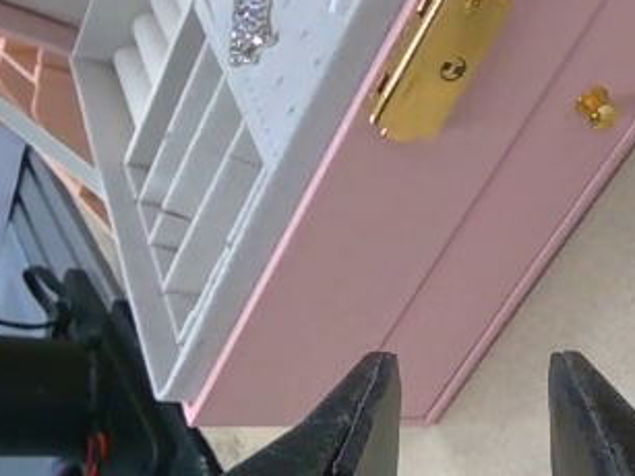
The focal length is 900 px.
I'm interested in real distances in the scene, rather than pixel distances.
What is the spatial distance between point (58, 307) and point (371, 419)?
1.587ft

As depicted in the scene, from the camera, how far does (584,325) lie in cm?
22.3

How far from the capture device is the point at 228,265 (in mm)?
205

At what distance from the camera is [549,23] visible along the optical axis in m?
0.180

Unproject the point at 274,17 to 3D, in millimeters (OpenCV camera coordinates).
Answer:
(-9, -52, 219)

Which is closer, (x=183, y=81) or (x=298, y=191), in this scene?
(x=298, y=191)

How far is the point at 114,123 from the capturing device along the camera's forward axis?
0.317 meters

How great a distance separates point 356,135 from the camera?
0.185m

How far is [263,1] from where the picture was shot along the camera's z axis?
223 mm

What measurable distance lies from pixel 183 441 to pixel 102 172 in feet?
0.558

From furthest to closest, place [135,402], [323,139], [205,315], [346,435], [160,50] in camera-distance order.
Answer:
[135,402]
[160,50]
[205,315]
[323,139]
[346,435]

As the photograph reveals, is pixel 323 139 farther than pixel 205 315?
No

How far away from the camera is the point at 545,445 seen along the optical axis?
0.229m

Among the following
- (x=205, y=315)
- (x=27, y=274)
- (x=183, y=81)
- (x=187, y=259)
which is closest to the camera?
(x=205, y=315)

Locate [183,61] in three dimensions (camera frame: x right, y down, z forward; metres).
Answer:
(-0.038, -0.052, 0.278)

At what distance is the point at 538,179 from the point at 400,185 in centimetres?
3.8

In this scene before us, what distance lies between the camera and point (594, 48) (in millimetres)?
189

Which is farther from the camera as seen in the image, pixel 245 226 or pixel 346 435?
pixel 245 226

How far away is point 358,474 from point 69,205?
1.896 feet

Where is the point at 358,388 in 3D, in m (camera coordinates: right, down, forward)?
(0.006, 0.020, 0.123)

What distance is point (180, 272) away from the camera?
25.4 centimetres

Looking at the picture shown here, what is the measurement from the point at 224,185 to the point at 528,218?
3.06 inches

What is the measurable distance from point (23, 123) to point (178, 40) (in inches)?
2.36
